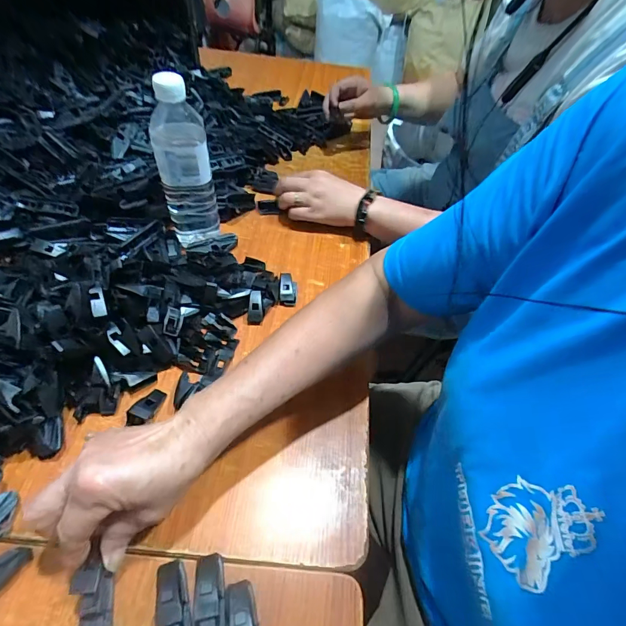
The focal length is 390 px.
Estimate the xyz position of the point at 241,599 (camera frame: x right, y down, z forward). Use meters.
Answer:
(-0.053, 0.217, 0.290)

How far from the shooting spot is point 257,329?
48.1 centimetres

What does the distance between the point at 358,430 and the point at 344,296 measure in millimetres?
145

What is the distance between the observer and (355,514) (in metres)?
0.343

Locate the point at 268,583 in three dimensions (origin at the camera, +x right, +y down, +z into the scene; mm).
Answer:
(-35, 218, 308)

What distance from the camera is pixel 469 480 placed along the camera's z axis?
26.5cm

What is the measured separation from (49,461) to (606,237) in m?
0.466

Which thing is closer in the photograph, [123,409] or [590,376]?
[590,376]

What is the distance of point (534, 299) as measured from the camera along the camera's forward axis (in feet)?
0.781

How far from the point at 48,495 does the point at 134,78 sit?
735 mm

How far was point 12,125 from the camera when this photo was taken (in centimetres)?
63.0

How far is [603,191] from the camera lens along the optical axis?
0.201m

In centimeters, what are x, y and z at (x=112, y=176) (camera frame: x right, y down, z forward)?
(-27.9, -19.1, 56.1)

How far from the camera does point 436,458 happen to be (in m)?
0.319

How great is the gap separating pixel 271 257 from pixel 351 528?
0.371 meters

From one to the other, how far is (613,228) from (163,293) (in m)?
0.430

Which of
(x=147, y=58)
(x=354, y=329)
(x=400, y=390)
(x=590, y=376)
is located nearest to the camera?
(x=590, y=376)

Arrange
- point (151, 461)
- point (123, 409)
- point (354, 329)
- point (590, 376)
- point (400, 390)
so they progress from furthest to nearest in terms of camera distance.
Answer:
1. point (400, 390)
2. point (123, 409)
3. point (354, 329)
4. point (151, 461)
5. point (590, 376)

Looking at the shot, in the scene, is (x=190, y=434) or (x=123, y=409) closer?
(x=190, y=434)

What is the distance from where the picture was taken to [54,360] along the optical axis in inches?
14.69

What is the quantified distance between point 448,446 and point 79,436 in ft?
1.129

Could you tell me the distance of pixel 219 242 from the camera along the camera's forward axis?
562mm

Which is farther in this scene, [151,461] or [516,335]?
[151,461]
